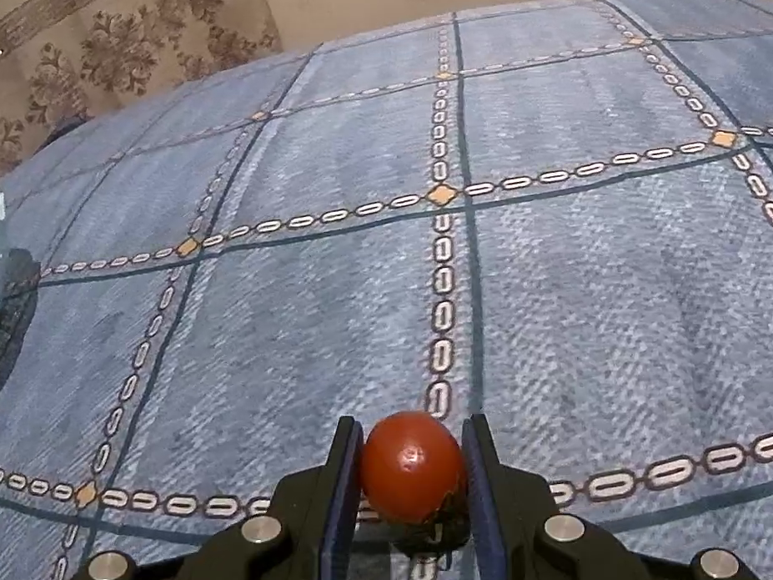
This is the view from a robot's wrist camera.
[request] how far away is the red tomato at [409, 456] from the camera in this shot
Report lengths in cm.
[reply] 10.2
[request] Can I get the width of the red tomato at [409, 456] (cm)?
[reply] 2.3
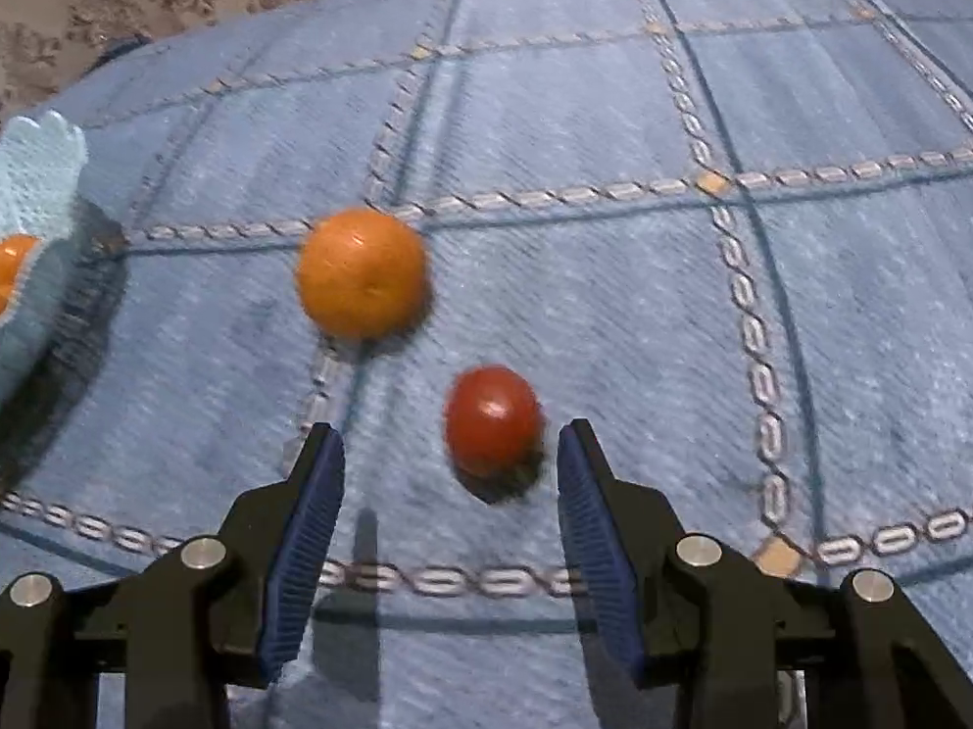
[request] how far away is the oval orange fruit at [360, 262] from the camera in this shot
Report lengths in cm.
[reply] 16.6
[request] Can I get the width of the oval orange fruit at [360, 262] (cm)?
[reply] 3.8
